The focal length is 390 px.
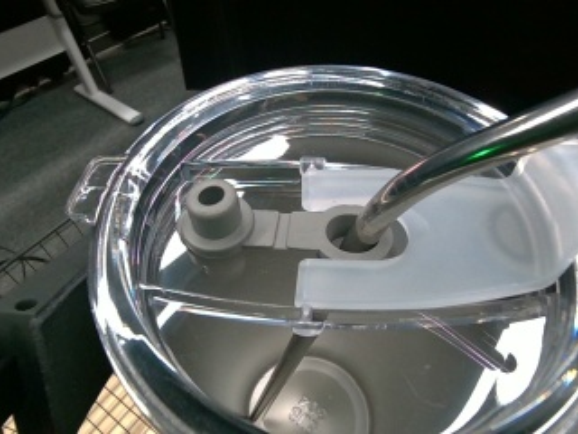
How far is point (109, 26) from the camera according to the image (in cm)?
222.2

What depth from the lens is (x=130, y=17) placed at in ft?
7.465

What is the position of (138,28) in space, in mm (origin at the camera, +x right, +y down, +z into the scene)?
(-899, -1126, 2339)

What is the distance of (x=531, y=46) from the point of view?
64.2cm

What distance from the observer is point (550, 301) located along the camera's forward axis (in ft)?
0.241

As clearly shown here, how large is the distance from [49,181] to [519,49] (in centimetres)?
161.3

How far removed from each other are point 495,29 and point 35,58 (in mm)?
1872

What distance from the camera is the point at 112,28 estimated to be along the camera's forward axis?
2238mm

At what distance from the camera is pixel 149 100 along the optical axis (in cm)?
191.3

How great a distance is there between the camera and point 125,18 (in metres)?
2.264

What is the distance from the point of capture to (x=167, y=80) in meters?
2.029

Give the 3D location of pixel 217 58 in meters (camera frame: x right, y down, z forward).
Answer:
(-0.264, -0.585, 1.452)

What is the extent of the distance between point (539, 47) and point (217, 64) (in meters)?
1.115

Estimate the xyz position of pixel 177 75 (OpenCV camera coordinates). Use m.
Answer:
(-0.582, -0.744, 2.061)

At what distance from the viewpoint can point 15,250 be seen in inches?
51.90
